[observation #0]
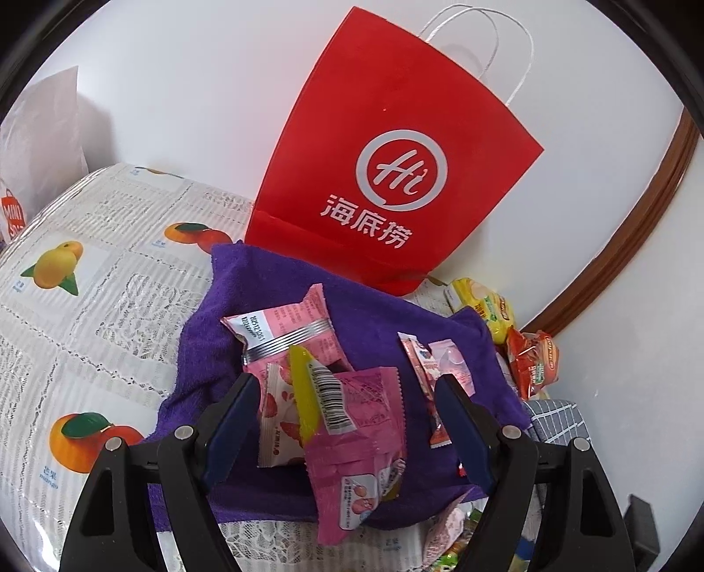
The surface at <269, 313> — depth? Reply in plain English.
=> It's roughly 17.3 cm from the lens.
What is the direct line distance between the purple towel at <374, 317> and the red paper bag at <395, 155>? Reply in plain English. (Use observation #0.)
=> Straight line: 16.5 cm.
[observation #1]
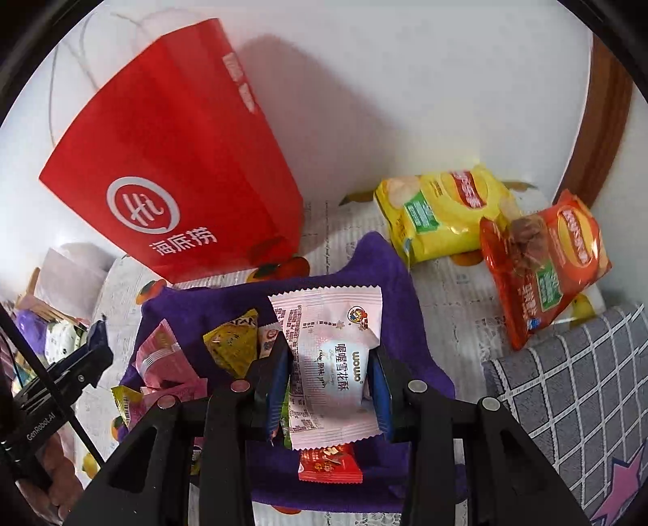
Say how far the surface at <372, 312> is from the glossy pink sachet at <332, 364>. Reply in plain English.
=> roughly 2.8 cm
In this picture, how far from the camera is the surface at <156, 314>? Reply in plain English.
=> It's 27.2 cm away.
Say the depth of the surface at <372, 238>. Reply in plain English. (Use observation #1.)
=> About 23.3 cm from the camera.
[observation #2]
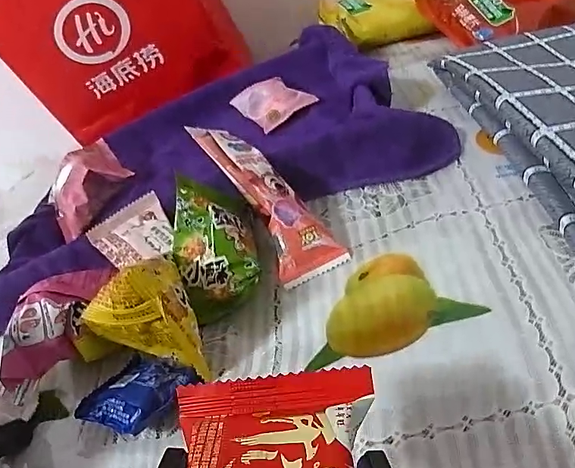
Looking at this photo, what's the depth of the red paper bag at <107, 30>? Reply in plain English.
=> About 44.5 cm from the camera.
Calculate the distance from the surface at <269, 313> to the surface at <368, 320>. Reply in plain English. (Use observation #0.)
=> 13.3 cm
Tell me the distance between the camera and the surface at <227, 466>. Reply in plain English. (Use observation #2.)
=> Estimated at 10.3 cm.
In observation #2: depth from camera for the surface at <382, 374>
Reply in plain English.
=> Maybe 18.8 cm.
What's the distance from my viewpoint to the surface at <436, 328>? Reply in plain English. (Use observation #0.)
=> The depth is 31.4 cm.
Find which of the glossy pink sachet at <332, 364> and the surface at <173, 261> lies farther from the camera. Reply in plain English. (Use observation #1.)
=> I'd go with the surface at <173, 261>.
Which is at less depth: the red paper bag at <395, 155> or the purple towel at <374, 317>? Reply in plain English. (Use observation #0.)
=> The nearer one is the red paper bag.
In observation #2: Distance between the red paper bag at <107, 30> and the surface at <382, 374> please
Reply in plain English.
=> I'd say 44.7 cm.
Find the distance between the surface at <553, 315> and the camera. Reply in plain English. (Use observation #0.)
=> Roughly 54.9 cm.
